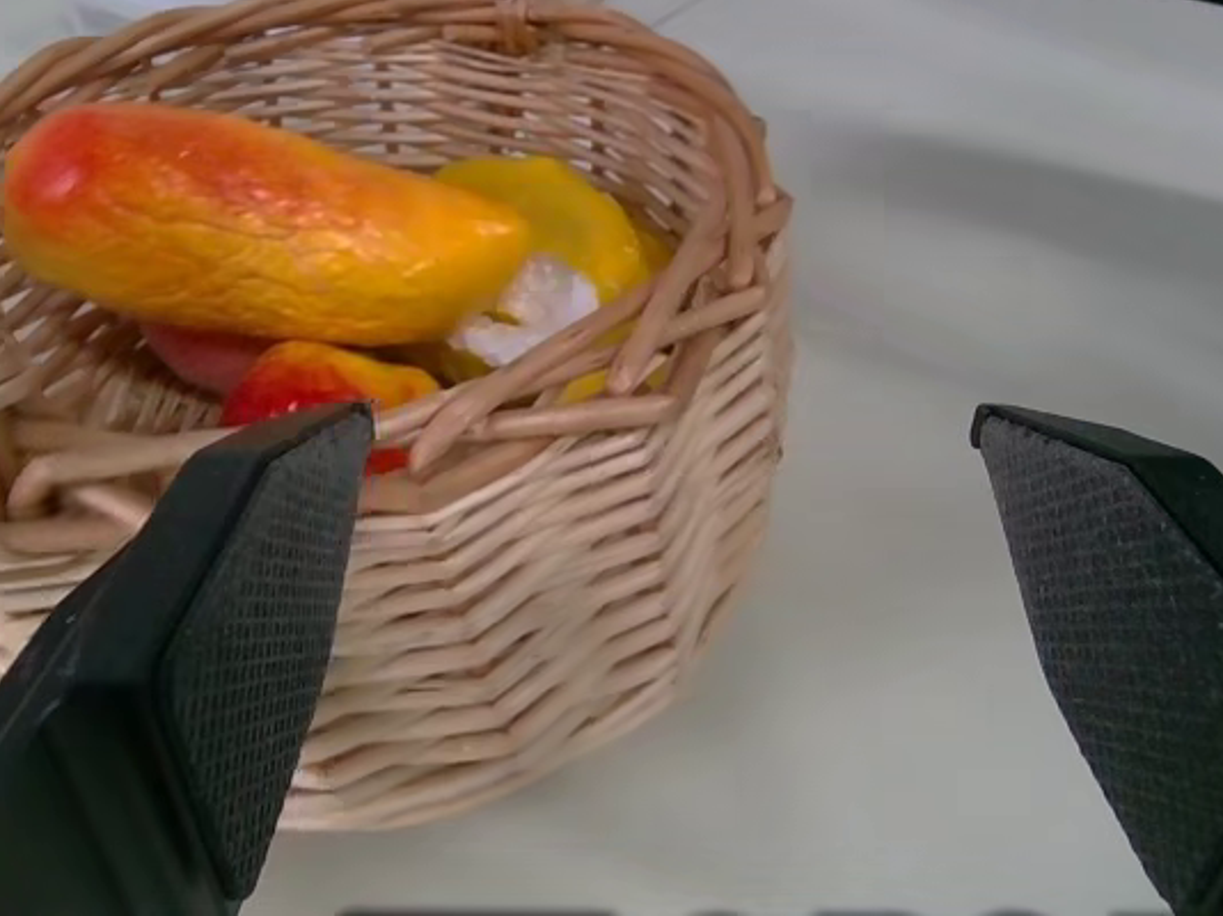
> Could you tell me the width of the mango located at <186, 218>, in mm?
About 48 millimeters across.
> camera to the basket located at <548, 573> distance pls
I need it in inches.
That's 5.9 inches.
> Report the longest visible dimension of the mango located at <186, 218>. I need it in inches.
4.6 inches end to end.
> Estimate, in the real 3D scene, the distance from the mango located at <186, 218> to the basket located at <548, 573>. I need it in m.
They're about 0.115 meters apart.
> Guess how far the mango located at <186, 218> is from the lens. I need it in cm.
Approximately 19.5 centimeters.
